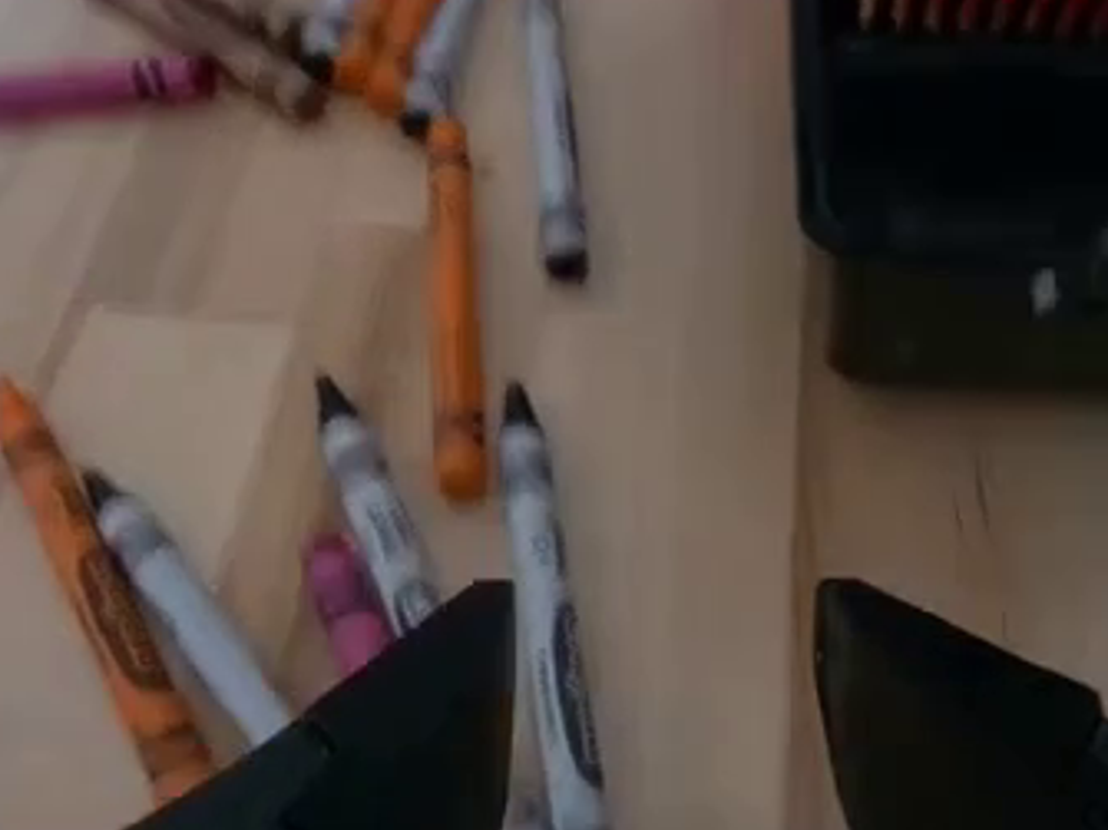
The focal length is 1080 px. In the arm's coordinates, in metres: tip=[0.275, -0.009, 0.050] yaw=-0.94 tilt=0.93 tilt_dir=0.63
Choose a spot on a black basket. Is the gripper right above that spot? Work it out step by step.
Black basket: at (1089, 11)
Going straight down, the gripper lands at: (661, 792)
Gap right in the image ≈ 0.094 m
Gap up in the image ≈ 0.152 m
Image right, in the arm's axes = (cos(yaw), sin(yaw)) = (cos(-0.94), sin(-0.94)) = (0.590, -0.808)
Image up, in the arm's axes = (-sin(yaw), cos(yaw)) = (0.808, 0.590)
Move = gap right × image right + gap up × image up = 0.094 × (0.590, -0.808) + 0.152 × (0.808, 0.590) = (0.178, 0.014) m
New position = tip + move = (0.275, -0.009) + (0.178, 0.014) = (0.453, 0.005) m
Length of the move = √(0.178² + 0.014²) = 0.179 m
Lined up (within 0.02 m)? 0.179 ≥ 0.02, so no
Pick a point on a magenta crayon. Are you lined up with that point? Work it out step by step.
Magenta crayon: at (348, 583)
Going straight down, the gripper lands at: (661, 792)
Gap right in the image ≈ -0.049 m
Gap up in the image ≈ 0.032 m
Image right, in the arm's axes = (cos(yaw), sin(yaw)) = (cos(-0.94), sin(-0.94)) = (0.590, -0.808)
Image up, in the arm's axes = (-sin(yaw), cos(yaw)) = (0.808, 0.590)
Move = gap right × image right + gap up × image up = -0.049 × (0.590, -0.808) + 0.032 × (0.808, 0.590) = (-0.003, 0.058) m
New position = tip + move = (0.275, -0.009) + (-0.003, 0.058) = (0.272, 0.049) m
Length of the move = √((-0.003)² + 0.058²) = 0.058 m
Lined up (within 0.02 m)? 0.058 ≥ 0.02, so no
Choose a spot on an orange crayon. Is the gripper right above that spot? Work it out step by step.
Orange crayon: at (97, 590)
Going straight down, the gripper lands at: (661, 792)
Gap right in the image ≈ -0.088 m
Gap up in the image ≈ 0.030 m
Image right, in the arm's axes = (cos(yaw), sin(yaw)) = (cos(-0.94), sin(-0.94)) = (0.590, -0.808)
Image up, in the arm's axes = (-sin(yaw), cos(yaw)) = (0.808, 0.590)
Move = gap right × image right + gap up × image up = -0.088 × (0.590, -0.808) + 0.030 × (0.808, 0.590) = (-0.028, 0.089) m
New position = tip + move = (0.275, -0.009) + (-0.028, 0.089) = (0.247, 0.080) m
Length of the move = √((-0.028)² + 0.089²) = 0.093 m
Lined up (within 0.02 m)? 0.093 ≥ 0.02, so no
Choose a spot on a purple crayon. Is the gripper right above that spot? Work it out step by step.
Purple crayon: at (67, 90)
Going straight down, the gripper lands at: (661, 792)
Gap right in the image ≈ -0.121 m
Gap up in the image ≈ 0.144 m
Image right, in the arm's axes = (cos(yaw), sin(yaw)) = (cos(-0.94), sin(-0.94)) = (0.590, -0.808)
Image up, in the arm's axes = (-sin(yaw), cos(yaw)) = (0.808, 0.590)
Move = gap right × image right + gap up × image up = -0.121 × (0.590, -0.808) + 0.144 × (0.808, 0.590) = (0.045, 0.183) m
New position = tip + move = (0.275, -0.009) + (0.045, 0.183) = (0.320, 0.174) m
Length of the move = √(0.045² + 0.183²) = 0.188 m
Lined up (within 0.02 m)? 0.188 ≥ 0.02, so no
